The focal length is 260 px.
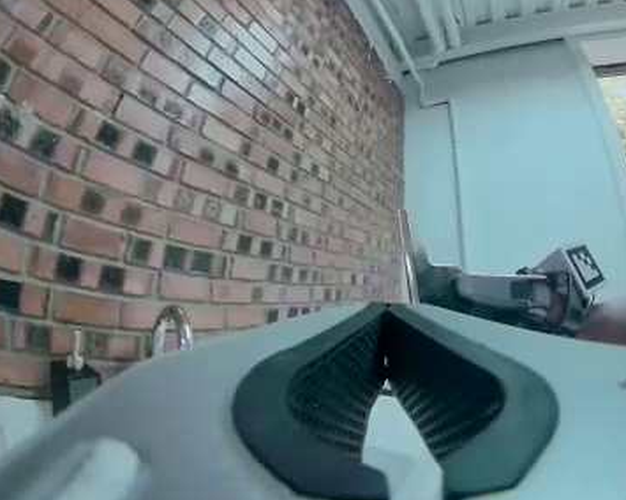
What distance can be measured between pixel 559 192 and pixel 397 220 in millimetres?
970

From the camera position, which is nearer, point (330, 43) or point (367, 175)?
point (330, 43)

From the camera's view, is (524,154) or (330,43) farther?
(524,154)

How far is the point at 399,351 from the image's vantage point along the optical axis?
0.105 meters

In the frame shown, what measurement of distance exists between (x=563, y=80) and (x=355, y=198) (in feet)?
5.298

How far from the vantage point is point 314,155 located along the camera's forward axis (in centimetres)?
90.3

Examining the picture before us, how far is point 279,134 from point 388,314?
766 mm

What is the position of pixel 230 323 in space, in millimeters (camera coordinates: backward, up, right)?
(-679, -180, -202)

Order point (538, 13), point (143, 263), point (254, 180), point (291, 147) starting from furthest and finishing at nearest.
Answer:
point (538, 13) → point (291, 147) → point (254, 180) → point (143, 263)

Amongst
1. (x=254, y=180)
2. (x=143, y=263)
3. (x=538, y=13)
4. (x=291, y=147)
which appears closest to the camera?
(x=143, y=263)

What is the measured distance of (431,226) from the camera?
1.492 metres

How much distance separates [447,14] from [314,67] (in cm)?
105.1

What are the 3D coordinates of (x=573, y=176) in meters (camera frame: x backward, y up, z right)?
(-0.979, 0.315, 1.410)

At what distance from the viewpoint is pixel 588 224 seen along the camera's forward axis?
3.073 ft

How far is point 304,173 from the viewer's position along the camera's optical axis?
86.5 cm

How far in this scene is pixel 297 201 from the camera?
85.2 centimetres

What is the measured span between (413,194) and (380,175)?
37.7 cm

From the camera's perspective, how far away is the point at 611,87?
36.00 inches

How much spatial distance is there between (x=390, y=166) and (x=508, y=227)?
776 mm

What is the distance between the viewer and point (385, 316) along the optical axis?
10.9 centimetres

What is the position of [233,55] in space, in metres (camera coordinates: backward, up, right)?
(-0.597, 0.498, -0.242)

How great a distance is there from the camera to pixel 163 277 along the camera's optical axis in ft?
1.795
